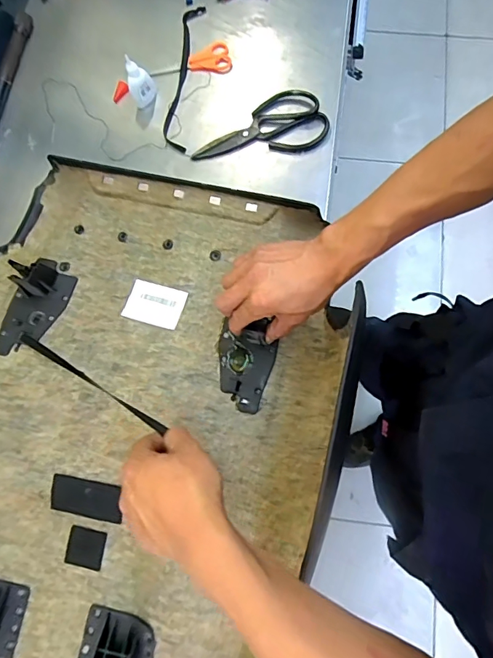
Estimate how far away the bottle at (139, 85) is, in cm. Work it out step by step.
Endpoints: (125, 56), (153, 102)
True size: about 7.9 cm
Apparent size = sqrt((153 - 125)^2 + (102 - 56)^2) = 54 px
Focal length: about 440 px
Depth = focal length * true size / apparent size = 440 * 7.9 / 54 = 64.4 cm
